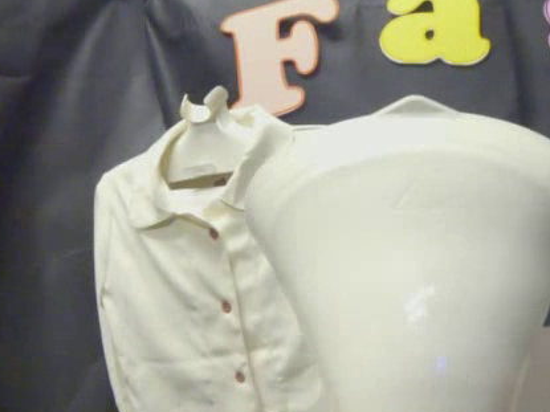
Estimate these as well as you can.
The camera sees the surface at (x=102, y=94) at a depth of 871 mm.
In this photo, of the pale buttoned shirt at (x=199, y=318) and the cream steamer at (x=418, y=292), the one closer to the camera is the cream steamer.
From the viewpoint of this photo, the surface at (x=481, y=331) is 82 mm away.
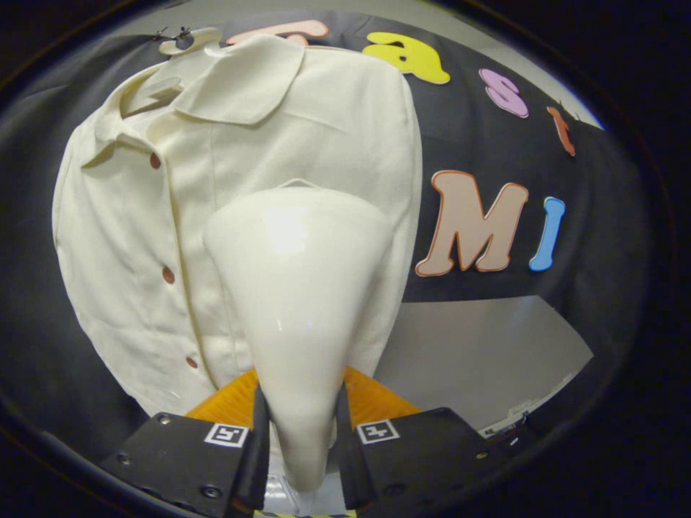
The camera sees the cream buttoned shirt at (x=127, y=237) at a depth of 120 mm.
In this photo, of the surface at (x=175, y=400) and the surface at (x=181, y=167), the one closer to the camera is the surface at (x=181, y=167).
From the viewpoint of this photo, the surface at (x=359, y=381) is 107 mm away.
